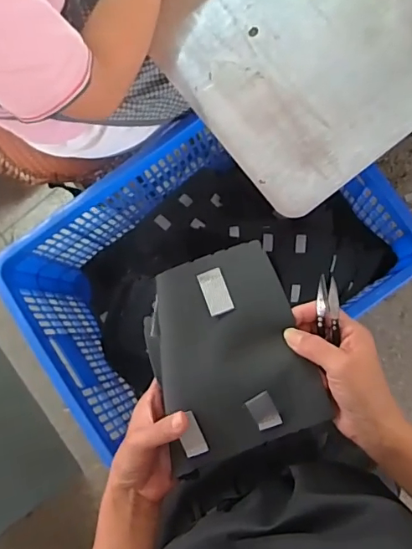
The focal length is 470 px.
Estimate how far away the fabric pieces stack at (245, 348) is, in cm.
40.0
